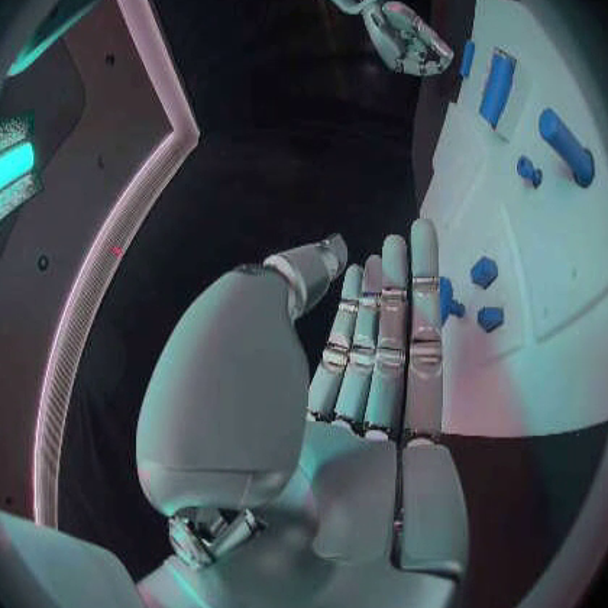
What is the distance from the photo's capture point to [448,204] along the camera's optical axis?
23.6 cm

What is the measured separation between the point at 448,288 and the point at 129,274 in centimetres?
119.9

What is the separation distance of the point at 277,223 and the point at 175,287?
0.44 meters

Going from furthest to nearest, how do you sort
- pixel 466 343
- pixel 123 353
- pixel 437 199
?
pixel 123 353 > pixel 437 199 > pixel 466 343

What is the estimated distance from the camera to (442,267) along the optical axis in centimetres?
24.6

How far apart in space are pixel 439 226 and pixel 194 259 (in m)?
0.78

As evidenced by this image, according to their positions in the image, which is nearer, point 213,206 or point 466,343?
point 466,343

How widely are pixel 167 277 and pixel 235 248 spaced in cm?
32.5

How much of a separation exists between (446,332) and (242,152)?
41.65 inches

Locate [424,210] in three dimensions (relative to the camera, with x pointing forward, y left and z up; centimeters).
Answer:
(34.5, -24.7, 15.1)

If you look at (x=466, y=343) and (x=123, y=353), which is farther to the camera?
(x=123, y=353)

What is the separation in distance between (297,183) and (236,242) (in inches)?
11.78

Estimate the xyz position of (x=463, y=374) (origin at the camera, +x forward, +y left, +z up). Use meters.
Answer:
(0.154, -0.158, -0.054)

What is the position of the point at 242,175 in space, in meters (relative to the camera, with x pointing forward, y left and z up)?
(0.810, 0.277, 0.473)

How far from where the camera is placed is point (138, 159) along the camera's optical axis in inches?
35.57

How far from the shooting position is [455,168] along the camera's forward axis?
0.686 feet

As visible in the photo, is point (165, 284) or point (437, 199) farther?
point (165, 284)

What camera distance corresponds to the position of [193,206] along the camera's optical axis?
0.82 meters

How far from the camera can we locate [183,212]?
82.4cm

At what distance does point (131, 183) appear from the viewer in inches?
35.16

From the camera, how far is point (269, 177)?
0.76m

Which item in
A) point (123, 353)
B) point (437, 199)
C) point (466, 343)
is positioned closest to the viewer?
point (466, 343)

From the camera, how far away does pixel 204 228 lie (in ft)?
2.45
